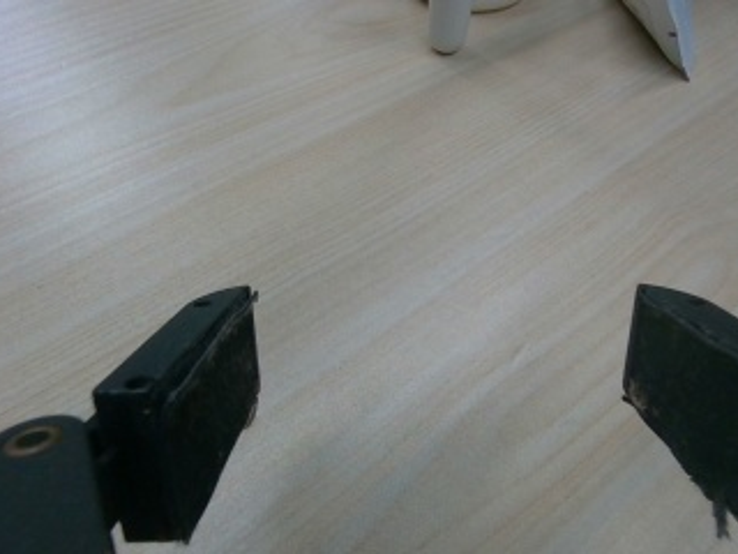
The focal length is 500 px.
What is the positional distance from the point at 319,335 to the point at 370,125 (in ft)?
0.308

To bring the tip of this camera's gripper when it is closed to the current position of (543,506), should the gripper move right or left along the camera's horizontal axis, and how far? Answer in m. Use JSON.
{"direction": "right", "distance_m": 0.025}

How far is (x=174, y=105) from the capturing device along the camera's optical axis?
206mm

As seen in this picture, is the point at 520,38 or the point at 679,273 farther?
the point at 520,38

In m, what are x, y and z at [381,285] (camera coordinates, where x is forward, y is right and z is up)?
(0.155, 0.004, -0.002)

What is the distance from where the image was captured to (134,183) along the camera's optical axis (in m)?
0.181

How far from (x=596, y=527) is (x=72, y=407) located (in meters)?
0.135

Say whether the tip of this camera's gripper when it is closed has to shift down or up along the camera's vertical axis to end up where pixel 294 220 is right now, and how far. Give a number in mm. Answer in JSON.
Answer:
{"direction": "up", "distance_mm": 27}

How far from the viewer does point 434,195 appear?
0.176m

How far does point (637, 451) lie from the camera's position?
0.409ft

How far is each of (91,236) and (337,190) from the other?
81 mm

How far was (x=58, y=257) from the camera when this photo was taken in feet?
0.536

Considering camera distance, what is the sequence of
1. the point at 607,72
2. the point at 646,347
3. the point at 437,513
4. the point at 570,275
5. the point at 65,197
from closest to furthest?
the point at 646,347, the point at 437,513, the point at 570,275, the point at 65,197, the point at 607,72

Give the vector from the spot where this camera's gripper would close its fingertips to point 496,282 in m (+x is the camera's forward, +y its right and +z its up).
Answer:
(0.042, 0.023, 0.006)

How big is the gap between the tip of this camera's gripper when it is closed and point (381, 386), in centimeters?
3.6

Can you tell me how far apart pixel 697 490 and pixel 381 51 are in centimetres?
20.4

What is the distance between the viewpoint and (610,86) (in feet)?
0.697

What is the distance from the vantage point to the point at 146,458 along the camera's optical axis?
0.217ft

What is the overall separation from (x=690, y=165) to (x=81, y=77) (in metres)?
0.249

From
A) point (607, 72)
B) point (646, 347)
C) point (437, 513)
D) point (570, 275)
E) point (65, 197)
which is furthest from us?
point (607, 72)

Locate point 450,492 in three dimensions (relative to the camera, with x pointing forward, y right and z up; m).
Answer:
(0.121, 0.020, -0.053)

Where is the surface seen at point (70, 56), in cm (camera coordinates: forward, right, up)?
(22.5, -12.9, 9.5)

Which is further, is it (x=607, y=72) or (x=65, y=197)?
(x=607, y=72)

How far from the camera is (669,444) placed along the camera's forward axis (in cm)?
8.2

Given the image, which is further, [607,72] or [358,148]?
[607,72]

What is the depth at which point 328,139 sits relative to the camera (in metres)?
0.194

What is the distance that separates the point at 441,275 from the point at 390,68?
0.112 m
